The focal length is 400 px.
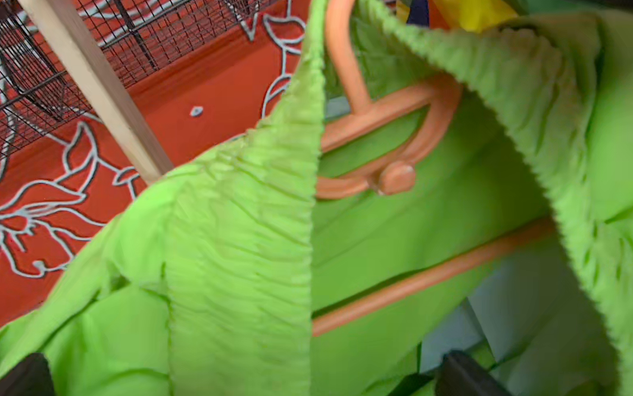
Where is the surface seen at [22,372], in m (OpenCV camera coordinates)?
(-0.063, 0.035, 0.080)

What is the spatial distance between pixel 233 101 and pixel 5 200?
0.350 meters

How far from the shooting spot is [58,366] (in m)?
0.109

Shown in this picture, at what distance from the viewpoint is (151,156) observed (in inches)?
12.94

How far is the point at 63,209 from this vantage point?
539 mm

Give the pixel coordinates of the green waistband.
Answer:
(238,265)

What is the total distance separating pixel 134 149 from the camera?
1.013 ft

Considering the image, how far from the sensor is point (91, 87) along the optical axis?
0.266 metres

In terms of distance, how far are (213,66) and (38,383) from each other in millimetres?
508

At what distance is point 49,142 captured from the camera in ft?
1.581

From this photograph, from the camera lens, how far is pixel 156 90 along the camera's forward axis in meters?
0.517

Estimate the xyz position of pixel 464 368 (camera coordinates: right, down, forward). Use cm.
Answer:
(3.0, 3.3, 9.8)

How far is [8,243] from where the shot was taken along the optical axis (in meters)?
0.524
